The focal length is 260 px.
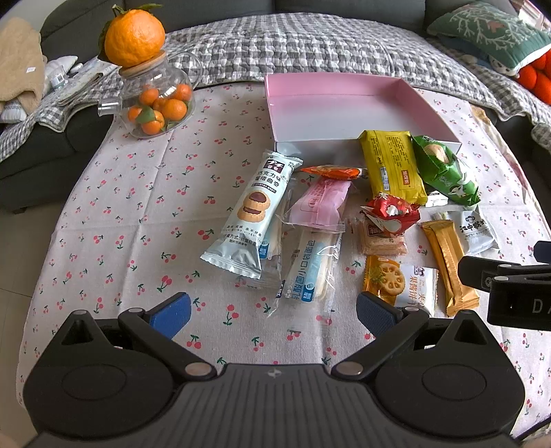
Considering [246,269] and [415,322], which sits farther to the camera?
[246,269]

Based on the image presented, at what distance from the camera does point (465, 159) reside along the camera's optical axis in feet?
0.995

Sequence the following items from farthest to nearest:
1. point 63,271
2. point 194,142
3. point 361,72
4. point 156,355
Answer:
point 361,72, point 194,142, point 63,271, point 156,355

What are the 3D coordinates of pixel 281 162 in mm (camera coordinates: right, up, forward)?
(8, 71, 247)

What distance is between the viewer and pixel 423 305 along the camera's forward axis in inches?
7.08

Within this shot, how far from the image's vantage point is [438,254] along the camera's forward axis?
21.3 cm

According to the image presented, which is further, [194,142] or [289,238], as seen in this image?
[194,142]

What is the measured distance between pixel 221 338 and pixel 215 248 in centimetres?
7.6

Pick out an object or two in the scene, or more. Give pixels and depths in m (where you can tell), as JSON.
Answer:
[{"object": "big orange", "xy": [134, 33]}, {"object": "pale blue cookie pack", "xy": [253, 214], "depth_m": 0.210}, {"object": "clear bread packet", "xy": [310, 271]}, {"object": "pink-lined open box", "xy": [339, 103], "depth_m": 0.379}]

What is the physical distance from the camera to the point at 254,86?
416 mm

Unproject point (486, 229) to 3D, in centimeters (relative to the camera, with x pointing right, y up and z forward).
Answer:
(24.1, 0.5, 21.5)

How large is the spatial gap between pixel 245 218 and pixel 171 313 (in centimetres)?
11.2

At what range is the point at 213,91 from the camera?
0.423 meters

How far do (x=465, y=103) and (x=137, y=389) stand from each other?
2.143ft

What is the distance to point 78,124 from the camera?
46.2 centimetres

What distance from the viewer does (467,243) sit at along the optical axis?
0.215 meters

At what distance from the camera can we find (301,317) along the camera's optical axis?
0.670 feet
